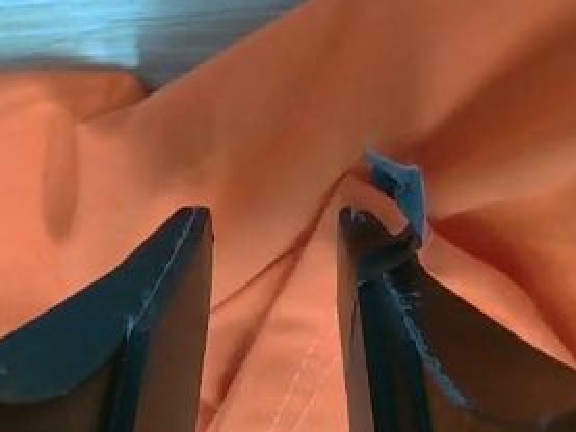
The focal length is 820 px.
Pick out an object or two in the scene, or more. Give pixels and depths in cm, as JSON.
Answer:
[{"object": "orange cloth", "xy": [554, 69], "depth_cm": 13.7}]

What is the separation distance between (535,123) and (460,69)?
0.016m

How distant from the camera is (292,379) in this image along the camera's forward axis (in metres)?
0.193

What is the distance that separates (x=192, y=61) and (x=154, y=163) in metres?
0.022

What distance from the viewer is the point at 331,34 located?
0.144 metres

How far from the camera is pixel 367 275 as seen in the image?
112 millimetres

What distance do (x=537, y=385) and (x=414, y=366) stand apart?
1.2 centimetres

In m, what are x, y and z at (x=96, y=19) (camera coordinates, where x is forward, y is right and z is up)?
(0.154, -0.037, 0.038)

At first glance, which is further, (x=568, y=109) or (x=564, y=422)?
(x=568, y=109)

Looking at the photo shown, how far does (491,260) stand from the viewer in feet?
0.524

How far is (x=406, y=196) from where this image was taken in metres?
0.144

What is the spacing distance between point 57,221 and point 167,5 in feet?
0.200

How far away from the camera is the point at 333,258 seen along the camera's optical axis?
0.169m

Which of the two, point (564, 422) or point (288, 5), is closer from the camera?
point (564, 422)

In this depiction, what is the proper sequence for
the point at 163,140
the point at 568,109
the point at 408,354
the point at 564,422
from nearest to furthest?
the point at 564,422
the point at 408,354
the point at 568,109
the point at 163,140

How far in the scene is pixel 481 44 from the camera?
13.7 cm

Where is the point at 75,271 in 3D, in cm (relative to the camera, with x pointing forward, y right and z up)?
(19.1, -4.9, -1.2)

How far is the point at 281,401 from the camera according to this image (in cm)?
19.8
